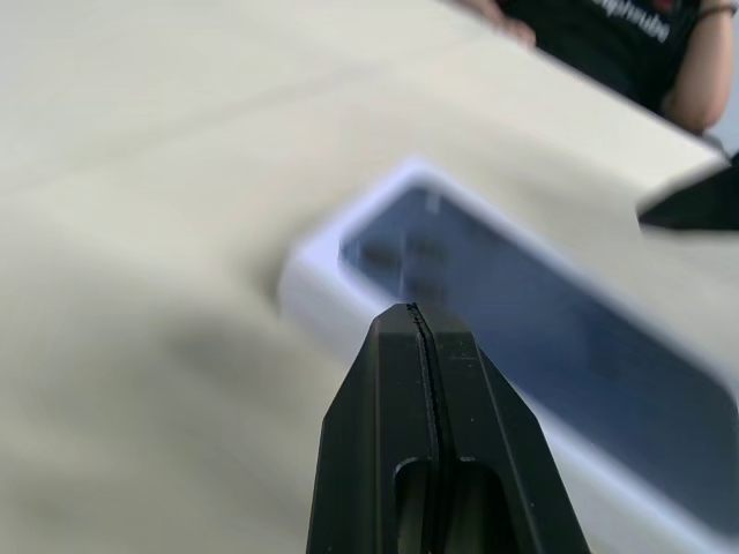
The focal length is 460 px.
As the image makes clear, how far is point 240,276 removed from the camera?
0.17 meters

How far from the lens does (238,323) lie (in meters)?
0.15

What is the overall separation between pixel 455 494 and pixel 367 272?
0.09m

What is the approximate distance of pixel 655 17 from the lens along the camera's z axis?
942 millimetres

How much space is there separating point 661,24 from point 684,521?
114.8cm

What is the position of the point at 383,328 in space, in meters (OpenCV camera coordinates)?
(0.002, 0.008, 0.077)

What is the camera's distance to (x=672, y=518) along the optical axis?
0.376ft

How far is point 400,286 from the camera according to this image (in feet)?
0.47

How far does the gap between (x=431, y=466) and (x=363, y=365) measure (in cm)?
2.0

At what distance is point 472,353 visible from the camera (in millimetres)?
70

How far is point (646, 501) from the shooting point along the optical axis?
0.12m

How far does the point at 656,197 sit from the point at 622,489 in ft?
0.46

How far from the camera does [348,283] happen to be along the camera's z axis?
5.37 inches

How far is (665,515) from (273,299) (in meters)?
0.13

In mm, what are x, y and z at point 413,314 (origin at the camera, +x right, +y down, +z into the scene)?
(8, 7, 84)

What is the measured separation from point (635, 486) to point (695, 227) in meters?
0.12

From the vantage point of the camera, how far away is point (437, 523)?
61 mm

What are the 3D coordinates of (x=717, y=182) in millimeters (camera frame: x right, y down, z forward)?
(150, -42, 195)
